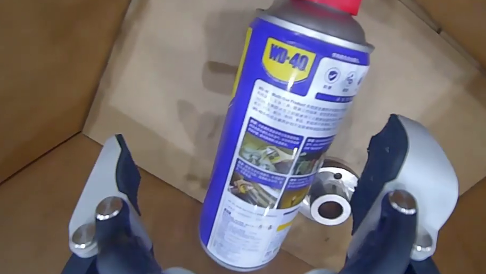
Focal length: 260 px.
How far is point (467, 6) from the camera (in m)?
0.10
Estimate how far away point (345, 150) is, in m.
0.19
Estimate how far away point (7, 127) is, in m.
0.13
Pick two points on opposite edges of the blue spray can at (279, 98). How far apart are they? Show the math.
Physical size ~ 5.8 cm
Endpoints: (235, 78), (339, 126)
Size in the image = sqrt((339 - 235)**2 + (126 - 78)**2) = 115 px
